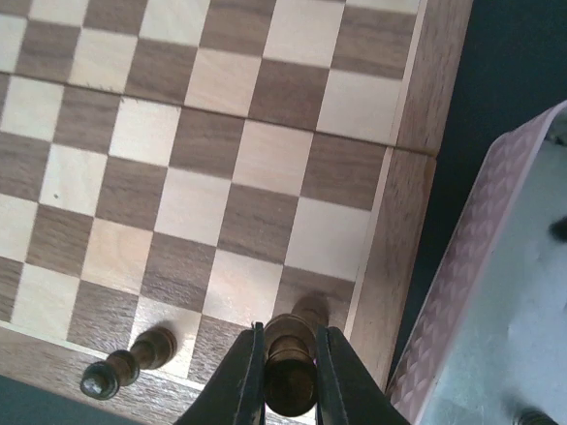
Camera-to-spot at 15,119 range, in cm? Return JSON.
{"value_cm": 18.3}
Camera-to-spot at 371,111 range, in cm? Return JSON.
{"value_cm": 16.0}
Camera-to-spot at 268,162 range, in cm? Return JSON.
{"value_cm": 16.4}
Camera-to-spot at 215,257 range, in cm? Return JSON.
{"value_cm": 16.5}
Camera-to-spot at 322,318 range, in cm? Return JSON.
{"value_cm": 15.5}
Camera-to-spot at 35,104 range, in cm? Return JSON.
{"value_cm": 18.2}
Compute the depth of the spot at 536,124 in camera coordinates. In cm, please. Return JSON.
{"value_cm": 13.4}
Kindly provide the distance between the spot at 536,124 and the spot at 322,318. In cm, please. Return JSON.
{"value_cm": 10.7}
